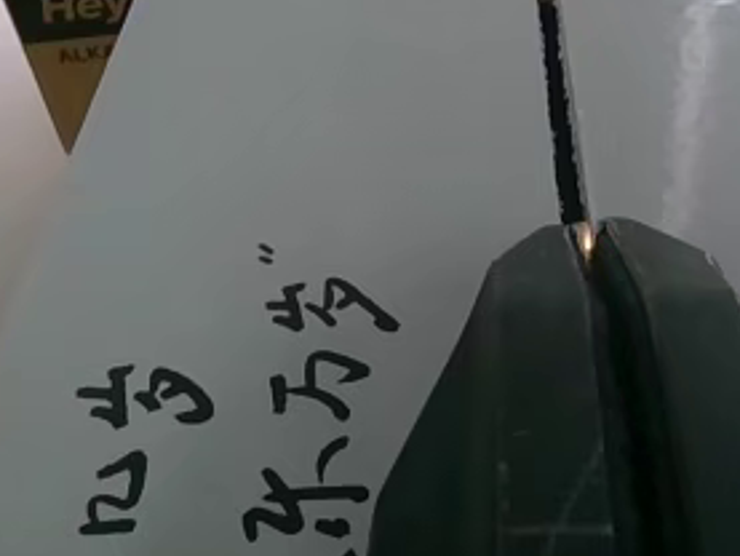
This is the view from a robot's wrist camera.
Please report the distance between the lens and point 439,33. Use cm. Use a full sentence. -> Point 439,33 appears at a camera distance of 14.2 cm.
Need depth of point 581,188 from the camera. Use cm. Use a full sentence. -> From the lens, point 581,188 is about 11.9 cm away.
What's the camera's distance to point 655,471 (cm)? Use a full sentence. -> The picture puts point 655,471 at a depth of 6.4 cm.
